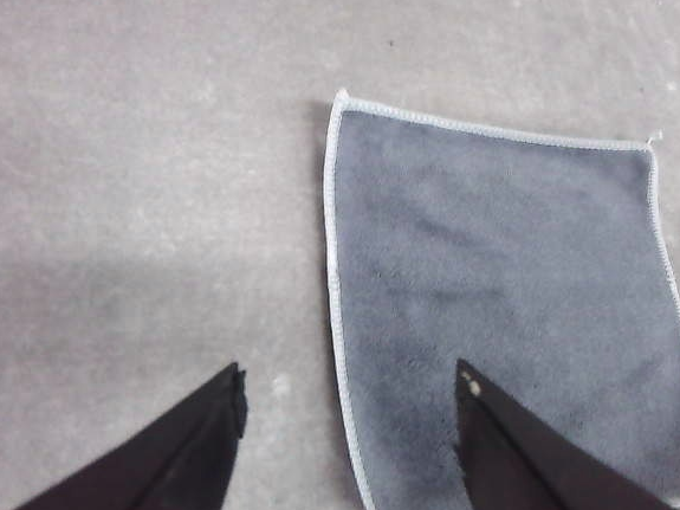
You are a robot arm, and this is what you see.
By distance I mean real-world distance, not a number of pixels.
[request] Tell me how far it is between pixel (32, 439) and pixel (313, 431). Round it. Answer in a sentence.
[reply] The actual distance between pixel (32, 439) and pixel (313, 431) is close to 11cm.
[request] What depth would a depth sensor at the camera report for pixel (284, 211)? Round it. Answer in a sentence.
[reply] The camera depth at pixel (284, 211) is 28cm.
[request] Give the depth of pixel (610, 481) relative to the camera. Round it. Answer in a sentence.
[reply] From the lens, pixel (610, 481) is about 8cm away.
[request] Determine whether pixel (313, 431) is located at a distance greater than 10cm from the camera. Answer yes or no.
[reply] Yes
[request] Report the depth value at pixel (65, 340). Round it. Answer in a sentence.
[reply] In camera coordinates, pixel (65, 340) has a depth of 23cm.
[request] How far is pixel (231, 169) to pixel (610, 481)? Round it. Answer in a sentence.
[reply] Measured in 3D, the distance from pixel (231, 169) to pixel (610, 481) is 24cm.
